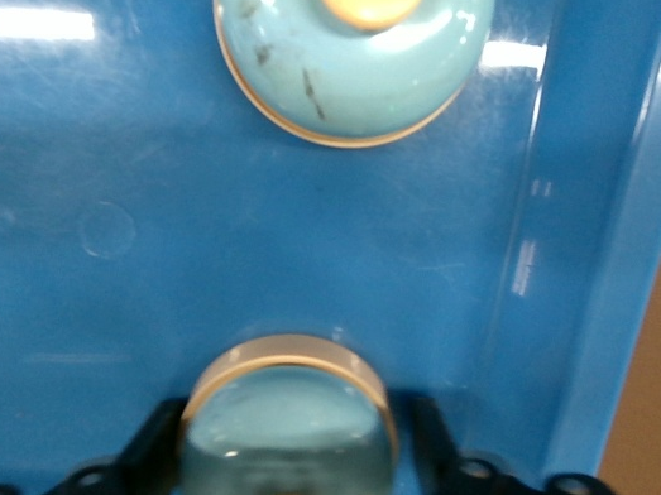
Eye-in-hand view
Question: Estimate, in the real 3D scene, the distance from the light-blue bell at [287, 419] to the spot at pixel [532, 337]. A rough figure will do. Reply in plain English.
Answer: Close to 0.07 m.

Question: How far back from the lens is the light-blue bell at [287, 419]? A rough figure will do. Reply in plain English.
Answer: Around 0.12 m.

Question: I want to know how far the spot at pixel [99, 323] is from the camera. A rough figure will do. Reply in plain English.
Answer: 0.14 m, roughly.

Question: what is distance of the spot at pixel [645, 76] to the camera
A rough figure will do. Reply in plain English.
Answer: Roughly 0.10 m from the viewpoint.

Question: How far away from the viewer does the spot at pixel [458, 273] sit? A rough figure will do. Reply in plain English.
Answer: It's about 0.14 m away.

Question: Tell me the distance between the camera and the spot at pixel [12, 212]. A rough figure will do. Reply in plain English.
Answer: About 0.13 m from the camera.

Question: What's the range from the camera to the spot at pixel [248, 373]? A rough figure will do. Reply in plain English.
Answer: I'd say 0.13 m.

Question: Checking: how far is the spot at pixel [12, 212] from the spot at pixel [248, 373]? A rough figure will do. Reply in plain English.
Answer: Just about 0.08 m.

